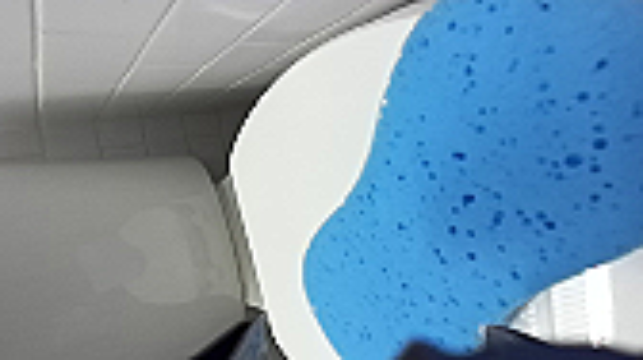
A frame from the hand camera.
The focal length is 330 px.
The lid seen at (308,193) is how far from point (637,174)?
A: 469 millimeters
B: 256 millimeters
B

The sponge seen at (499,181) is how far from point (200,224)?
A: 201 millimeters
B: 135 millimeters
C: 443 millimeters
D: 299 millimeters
C

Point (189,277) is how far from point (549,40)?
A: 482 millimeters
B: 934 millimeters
A

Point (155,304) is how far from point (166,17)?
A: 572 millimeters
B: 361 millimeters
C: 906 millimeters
B

